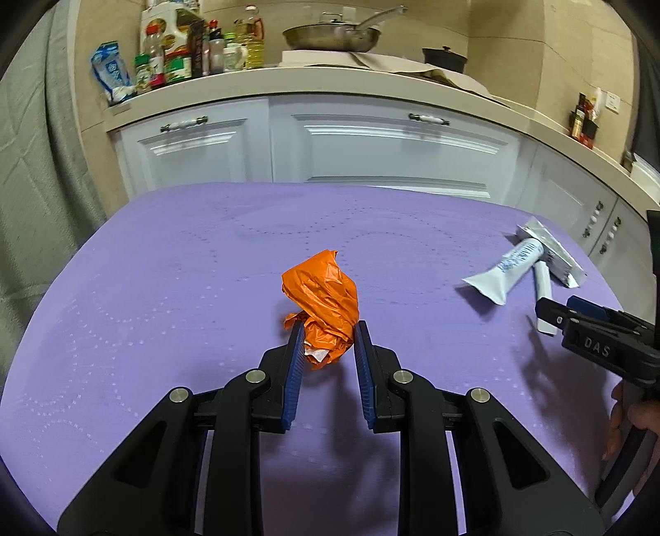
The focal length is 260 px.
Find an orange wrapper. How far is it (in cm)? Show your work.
Position in the image: (326, 295)
Opposite edges: (297, 265), (345, 351)
Apparent size = √((345 − 297)² + (351 − 265)²) = 98 px
Physical size ≈ 5.1 cm
Depth = focal length × physical size / apparent size = 260 × 5.1 / 98 = 13.5 cm
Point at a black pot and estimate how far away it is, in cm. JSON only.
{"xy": [450, 64], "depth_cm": 63.2}
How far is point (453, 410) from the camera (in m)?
0.067
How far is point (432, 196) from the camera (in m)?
0.342
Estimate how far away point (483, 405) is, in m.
0.061
